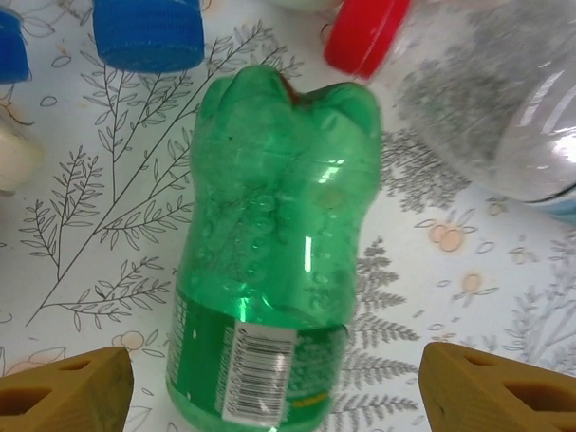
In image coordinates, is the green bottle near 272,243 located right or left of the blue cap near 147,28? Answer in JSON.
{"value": "right"}

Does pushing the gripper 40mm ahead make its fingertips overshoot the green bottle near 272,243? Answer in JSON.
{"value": true}

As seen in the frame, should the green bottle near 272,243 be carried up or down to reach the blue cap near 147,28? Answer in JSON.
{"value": "up"}

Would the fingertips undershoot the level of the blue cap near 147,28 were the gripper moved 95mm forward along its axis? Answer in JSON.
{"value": false}

